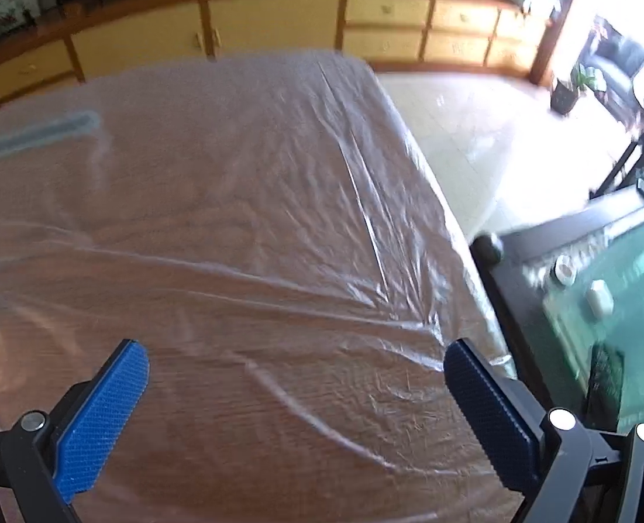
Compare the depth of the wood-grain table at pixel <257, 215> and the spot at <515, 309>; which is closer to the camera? The wood-grain table at pixel <257, 215>
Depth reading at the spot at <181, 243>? Roughly 16.1 cm
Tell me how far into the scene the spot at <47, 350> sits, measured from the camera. Roughly 12.5 cm
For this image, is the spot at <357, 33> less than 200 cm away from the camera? Yes
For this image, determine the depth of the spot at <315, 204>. Roughly 18.0 cm
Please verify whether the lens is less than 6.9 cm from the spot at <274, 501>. No
